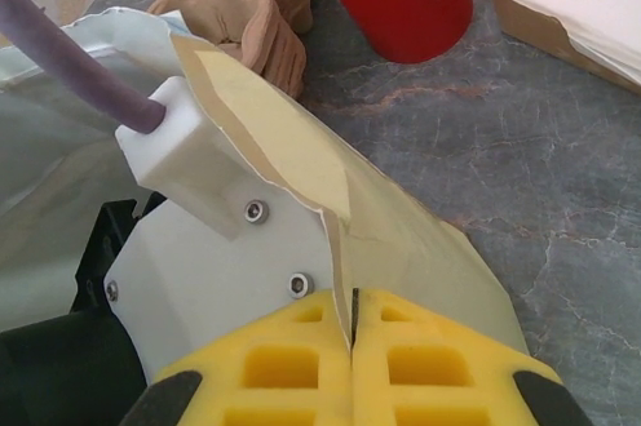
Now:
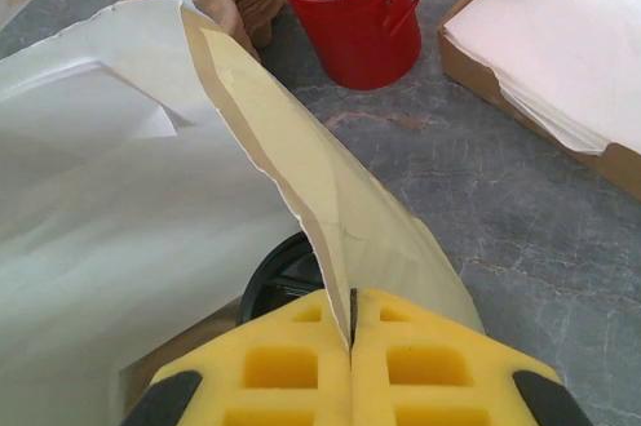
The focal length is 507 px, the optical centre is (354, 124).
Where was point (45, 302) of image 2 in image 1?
hidden
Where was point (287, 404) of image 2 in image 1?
on the gripper
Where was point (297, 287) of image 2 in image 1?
hidden
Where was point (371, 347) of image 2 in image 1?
on the gripper
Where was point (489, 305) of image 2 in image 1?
[584, 282]
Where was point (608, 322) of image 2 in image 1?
out of view
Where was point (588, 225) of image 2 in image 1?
out of view
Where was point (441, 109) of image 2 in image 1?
[504, 71]
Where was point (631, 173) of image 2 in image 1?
out of view
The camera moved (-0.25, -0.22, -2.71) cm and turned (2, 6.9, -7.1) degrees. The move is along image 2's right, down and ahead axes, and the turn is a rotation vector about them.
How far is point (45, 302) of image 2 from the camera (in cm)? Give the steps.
In image 1: hidden, so can't triangulate
Estimated depth ≈ 21.0 cm
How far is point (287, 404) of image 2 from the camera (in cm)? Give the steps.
In image 1: it moves with the camera, so can't triangulate
Estimated depth ≈ 5.8 cm
